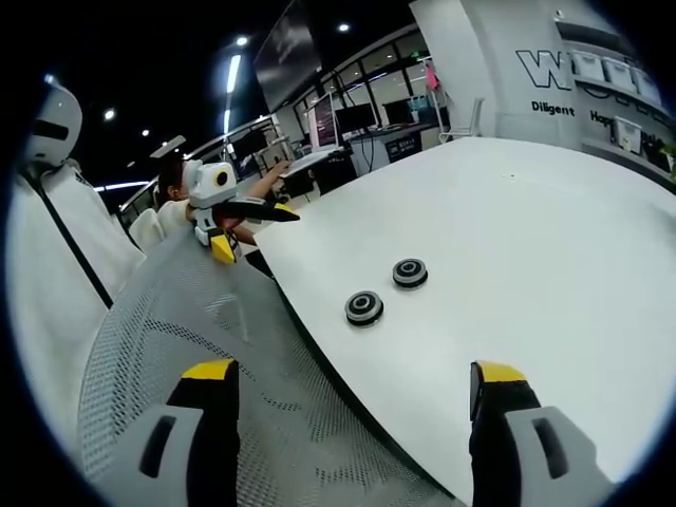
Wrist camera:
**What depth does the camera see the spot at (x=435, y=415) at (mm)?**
Approximately 139 millimeters.

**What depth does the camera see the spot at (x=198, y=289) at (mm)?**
Approximately 222 millimeters.

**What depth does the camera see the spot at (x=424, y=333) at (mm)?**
Approximately 210 millimeters.

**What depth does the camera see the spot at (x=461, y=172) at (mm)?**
Approximately 540 millimeters.

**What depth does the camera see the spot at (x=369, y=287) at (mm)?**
Approximately 292 millimeters.

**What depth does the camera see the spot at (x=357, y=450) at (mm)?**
Approximately 151 millimeters.

